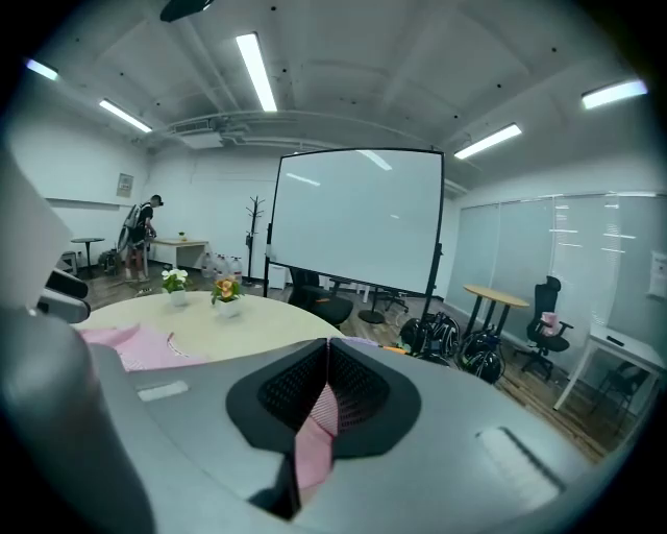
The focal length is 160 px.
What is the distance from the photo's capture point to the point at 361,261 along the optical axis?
0.991 meters

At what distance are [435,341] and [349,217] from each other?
3.476 ft

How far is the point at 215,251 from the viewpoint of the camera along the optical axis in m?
2.903

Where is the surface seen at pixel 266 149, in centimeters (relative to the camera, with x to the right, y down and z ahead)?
(-136.0, -239.3, 279.7)

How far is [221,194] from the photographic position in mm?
2807

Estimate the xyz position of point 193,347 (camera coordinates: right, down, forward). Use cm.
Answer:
(-37.0, 23.1, 31.4)

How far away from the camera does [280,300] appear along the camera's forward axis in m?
2.460

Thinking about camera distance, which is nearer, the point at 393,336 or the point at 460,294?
the point at 393,336

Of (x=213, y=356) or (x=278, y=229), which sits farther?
(x=278, y=229)

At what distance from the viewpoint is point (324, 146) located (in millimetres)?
2407

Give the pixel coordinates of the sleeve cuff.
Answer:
(311,432)

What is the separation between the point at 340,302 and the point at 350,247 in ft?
2.550

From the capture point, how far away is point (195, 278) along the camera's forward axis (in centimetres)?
257.2

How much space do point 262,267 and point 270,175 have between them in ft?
6.171

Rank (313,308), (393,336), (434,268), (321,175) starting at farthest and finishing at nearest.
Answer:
(393,336) > (313,308) > (321,175) > (434,268)

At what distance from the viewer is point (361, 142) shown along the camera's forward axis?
2.765 m

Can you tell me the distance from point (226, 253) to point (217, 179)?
5.438 ft

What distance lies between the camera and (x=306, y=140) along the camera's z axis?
7.618ft
